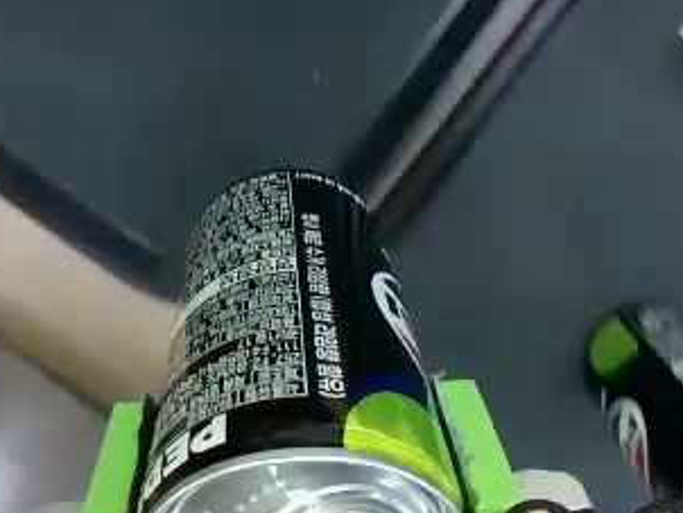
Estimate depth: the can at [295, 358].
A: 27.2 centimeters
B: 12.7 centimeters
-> B
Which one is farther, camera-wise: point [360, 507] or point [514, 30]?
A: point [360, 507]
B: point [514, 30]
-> B
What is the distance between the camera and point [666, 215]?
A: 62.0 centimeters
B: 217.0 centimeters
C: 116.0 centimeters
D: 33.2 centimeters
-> D
